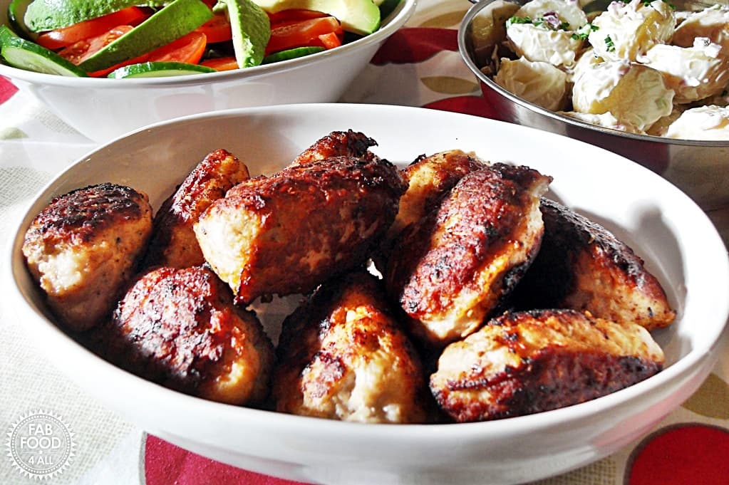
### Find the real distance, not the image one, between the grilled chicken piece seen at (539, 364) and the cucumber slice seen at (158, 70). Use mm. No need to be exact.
Around 247mm, point to point.

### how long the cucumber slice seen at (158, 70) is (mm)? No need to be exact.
About 50mm, I think.

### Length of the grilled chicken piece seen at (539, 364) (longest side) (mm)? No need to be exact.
close to 73mm

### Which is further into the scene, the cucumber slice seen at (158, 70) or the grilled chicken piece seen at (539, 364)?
The cucumber slice lies farther out.

